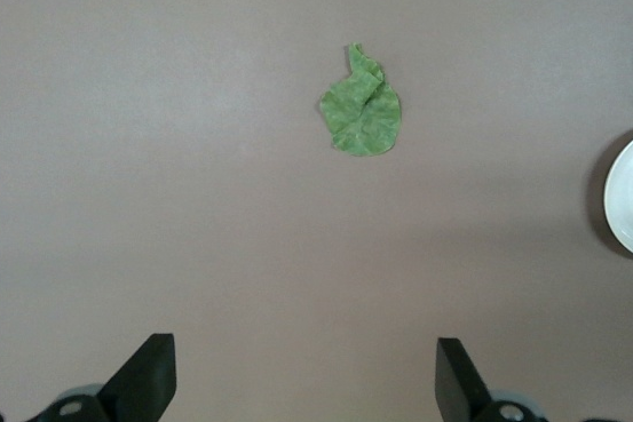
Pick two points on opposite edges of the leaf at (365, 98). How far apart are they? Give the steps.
Real span ≈ 9.8 cm
Opposite edges: (323, 114), (391, 89)
Span in the image = √((391 - 323)² + (114 - 89)²) = 72 px
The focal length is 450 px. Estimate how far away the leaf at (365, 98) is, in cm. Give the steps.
Depth = focal length · real span / span in the image = 450 · 9.8 / 72 = 61.2 cm
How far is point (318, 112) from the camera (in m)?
0.618
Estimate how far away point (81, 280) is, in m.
0.660
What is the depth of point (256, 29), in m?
0.601
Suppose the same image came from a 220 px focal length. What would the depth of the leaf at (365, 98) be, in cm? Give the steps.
Depth = focal length · real span / span in the image = 220 · 9.8 / 72 = 29.9 cm
